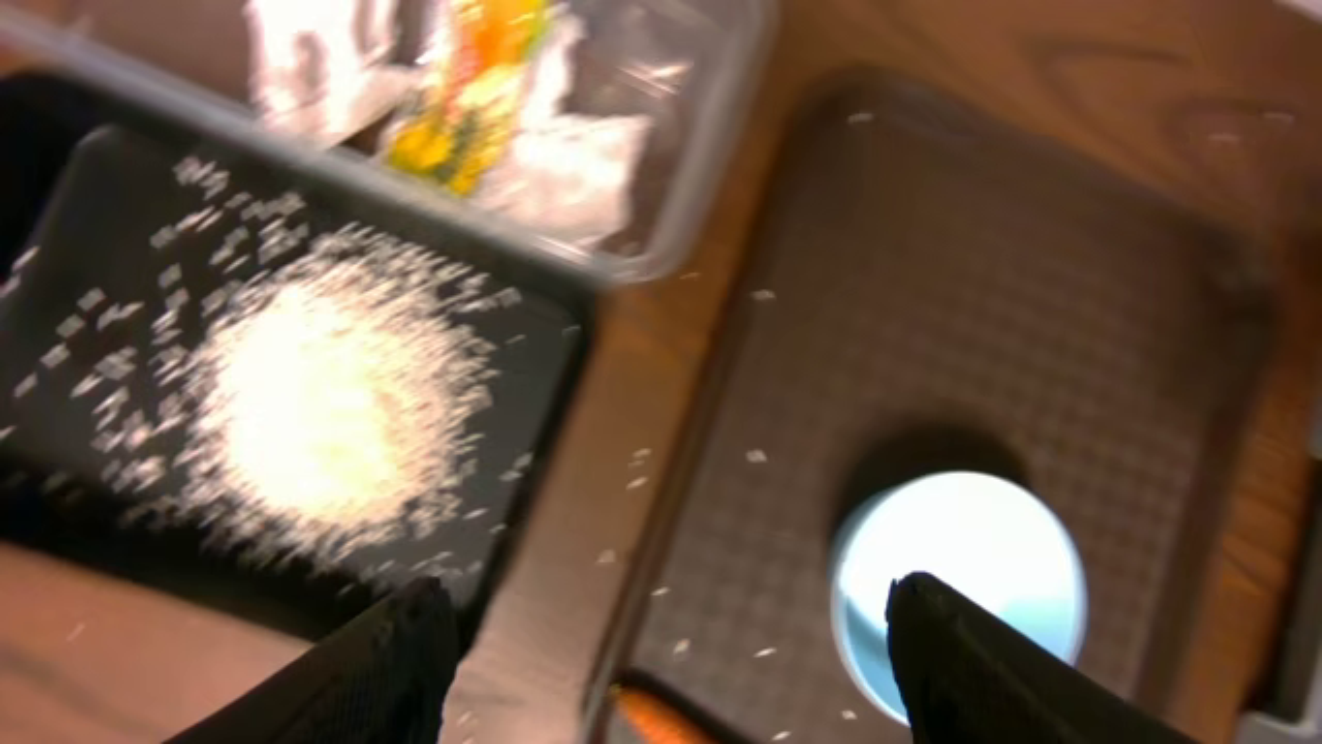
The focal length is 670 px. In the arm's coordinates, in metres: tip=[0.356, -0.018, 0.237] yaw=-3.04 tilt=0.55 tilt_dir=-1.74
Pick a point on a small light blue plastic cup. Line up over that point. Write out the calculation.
Small light blue plastic cup: pixel (957, 525)
Going straight down, the gripper lands at: (583, 475)
Gap right in the image ≈ 0.194 m
Gap up in the image ≈ -0.026 m
Image right, in the arm's axes = (cos(yaw), sin(yaw)) = (cos(-3.04), sin(-3.04)) = (-0.995, -0.101)
Image up, in the arm's axes = (-sin(yaw), cos(yaw)) = (0.101, -0.995)
Move = gap right × image right + gap up × image up = 0.194 × (-0.995, -0.101) + (-0.026) × (0.101, -0.995) = (-0.196, 0.006) m
New position = tip + move = (0.356, -0.018) + (-0.196, 0.006) = (0.160, -0.012) m
Distance to move = √((-0.196)² + 0.006²) = 0.196 m
Lined up before moving (within 0.02 m)? 0.196 ≥ 0.02, so no
